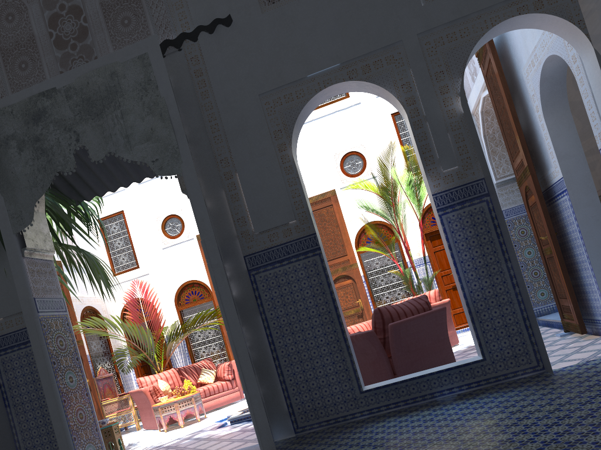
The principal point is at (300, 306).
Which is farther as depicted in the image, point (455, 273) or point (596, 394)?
point (455, 273)

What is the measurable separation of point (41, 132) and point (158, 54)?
82 centimetres

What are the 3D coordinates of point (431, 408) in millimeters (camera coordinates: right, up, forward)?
(685, -537, 2684)

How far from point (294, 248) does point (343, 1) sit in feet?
4.72

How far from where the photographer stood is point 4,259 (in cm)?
335

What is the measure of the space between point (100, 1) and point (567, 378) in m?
3.48

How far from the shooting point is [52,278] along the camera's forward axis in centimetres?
324

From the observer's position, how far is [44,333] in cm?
300

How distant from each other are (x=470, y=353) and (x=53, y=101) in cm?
401

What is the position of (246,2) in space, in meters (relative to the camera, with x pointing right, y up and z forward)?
(-0.32, 1.80, 3.05)

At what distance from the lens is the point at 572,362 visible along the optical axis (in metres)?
3.23

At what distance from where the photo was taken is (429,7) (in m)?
2.86

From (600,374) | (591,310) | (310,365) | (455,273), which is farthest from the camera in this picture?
(591,310)

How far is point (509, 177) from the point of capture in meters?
5.46

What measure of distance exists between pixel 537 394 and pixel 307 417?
1252 mm

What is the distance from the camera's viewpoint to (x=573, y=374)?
99.1 inches

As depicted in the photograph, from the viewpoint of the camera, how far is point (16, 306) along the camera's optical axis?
333cm

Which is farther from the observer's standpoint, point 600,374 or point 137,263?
point 137,263

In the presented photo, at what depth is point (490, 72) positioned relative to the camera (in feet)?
13.8

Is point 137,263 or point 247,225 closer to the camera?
point 247,225

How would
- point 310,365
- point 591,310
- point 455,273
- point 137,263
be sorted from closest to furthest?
point 455,273 < point 310,365 < point 591,310 < point 137,263

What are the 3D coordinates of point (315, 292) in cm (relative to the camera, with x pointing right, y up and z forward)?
(9, 8, 299)

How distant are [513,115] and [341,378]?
8.30 ft
